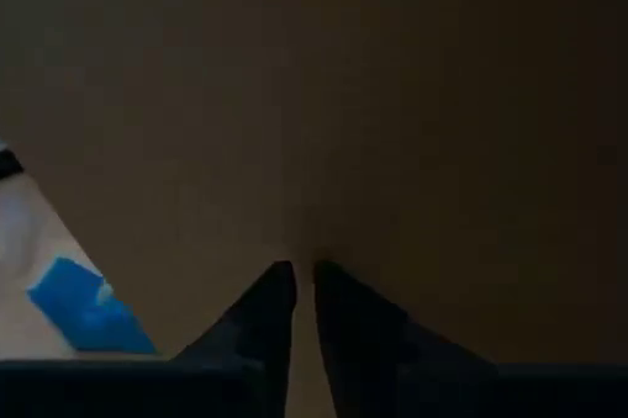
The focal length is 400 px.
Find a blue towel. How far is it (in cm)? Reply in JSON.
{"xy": [95, 321], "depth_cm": 28.7}
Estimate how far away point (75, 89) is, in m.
0.103
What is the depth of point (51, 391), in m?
0.035
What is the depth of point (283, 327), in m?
0.074
